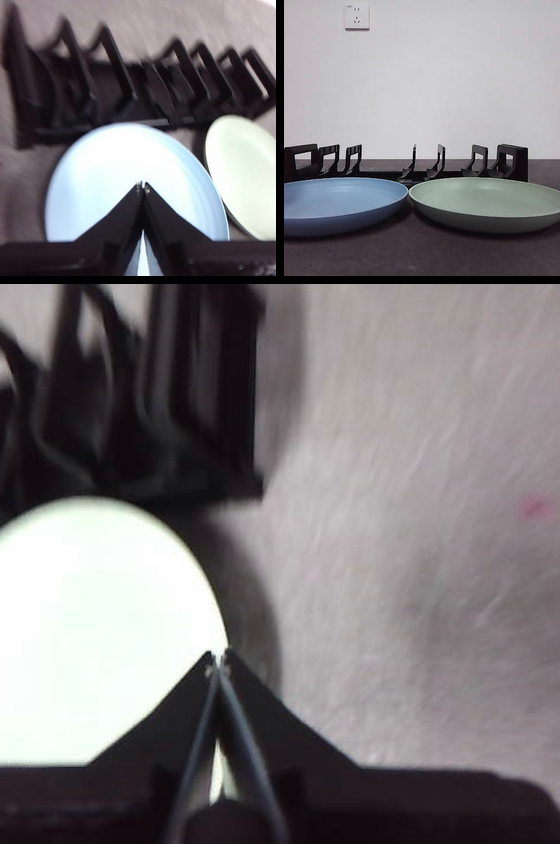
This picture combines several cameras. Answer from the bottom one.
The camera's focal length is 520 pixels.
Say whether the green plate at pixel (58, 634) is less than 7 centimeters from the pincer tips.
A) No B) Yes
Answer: A
